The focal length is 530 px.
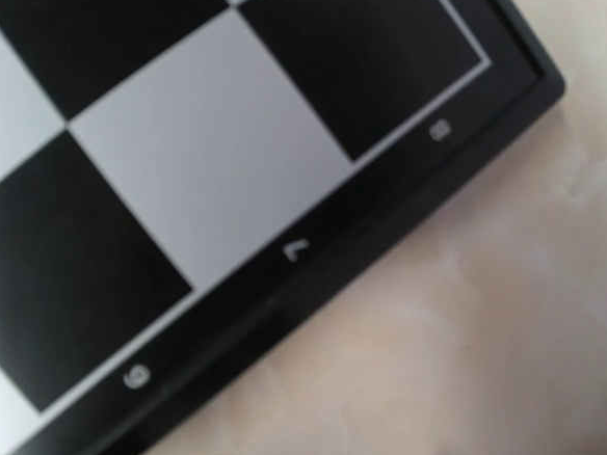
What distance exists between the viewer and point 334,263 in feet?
0.27

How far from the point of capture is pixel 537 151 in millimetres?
110

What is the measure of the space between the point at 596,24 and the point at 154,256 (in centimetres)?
11.3

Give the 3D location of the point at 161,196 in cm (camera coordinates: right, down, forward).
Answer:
(-2.1, -0.4, 7.6)

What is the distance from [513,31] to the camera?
3.51 inches

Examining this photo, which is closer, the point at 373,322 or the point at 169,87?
the point at 169,87

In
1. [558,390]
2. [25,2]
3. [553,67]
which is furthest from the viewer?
[558,390]

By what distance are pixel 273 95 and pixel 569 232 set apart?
7.5cm

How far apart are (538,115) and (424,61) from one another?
0.03 meters

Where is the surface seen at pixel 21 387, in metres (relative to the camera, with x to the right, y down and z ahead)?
(-0.042, 0.024, 0.071)

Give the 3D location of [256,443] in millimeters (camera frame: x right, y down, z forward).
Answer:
(-9, 41, 97)

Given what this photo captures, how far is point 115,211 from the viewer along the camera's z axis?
0.07 m

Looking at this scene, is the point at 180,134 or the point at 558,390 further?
the point at 558,390

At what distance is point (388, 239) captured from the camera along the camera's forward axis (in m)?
0.08

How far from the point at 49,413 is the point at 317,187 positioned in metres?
0.05

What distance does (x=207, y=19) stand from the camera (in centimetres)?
7.7

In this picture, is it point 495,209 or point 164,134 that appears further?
point 495,209

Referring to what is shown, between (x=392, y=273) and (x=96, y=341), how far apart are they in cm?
5.6

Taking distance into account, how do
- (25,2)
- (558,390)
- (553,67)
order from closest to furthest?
(25,2) < (553,67) < (558,390)

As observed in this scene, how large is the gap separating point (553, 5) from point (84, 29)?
100 mm

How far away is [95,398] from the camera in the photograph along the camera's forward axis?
0.243ft

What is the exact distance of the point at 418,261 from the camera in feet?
0.34

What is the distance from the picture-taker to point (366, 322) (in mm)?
101
